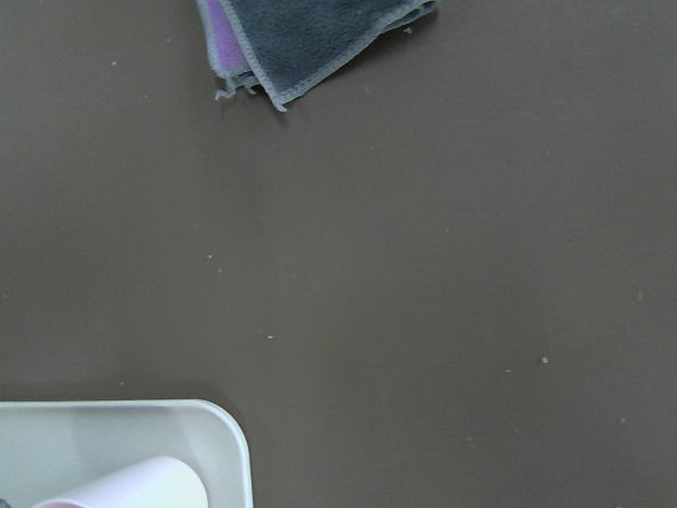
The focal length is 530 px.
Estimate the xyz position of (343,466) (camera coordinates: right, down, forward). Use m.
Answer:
(0.003, 0.121, 0.300)

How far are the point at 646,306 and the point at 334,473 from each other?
0.617 feet

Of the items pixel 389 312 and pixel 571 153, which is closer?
pixel 571 153

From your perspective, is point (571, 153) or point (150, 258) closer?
point (571, 153)

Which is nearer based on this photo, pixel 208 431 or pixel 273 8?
pixel 273 8

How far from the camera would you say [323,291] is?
0.301 m

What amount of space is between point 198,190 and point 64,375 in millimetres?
157

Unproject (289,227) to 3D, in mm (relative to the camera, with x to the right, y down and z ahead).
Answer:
(-28, -16, 306)

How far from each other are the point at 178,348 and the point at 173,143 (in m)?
0.126

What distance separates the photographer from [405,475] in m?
0.290

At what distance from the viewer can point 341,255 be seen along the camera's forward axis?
298mm

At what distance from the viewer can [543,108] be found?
26.7cm

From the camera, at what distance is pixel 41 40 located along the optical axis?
35.3 centimetres

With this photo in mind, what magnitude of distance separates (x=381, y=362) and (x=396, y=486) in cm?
6.9

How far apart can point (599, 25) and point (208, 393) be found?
0.294 metres

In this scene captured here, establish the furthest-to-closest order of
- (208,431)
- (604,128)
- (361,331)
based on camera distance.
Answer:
(208,431)
(361,331)
(604,128)

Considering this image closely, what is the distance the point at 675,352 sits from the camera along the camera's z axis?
0.252 meters

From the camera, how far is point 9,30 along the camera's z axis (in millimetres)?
361

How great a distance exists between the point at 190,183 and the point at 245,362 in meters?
0.113

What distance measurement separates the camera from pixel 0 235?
14.42 inches

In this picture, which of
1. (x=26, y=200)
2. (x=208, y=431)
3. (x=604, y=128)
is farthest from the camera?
(x=26, y=200)

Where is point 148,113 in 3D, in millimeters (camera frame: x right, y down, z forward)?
(-118, -87, 332)

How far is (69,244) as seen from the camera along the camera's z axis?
0.350 metres
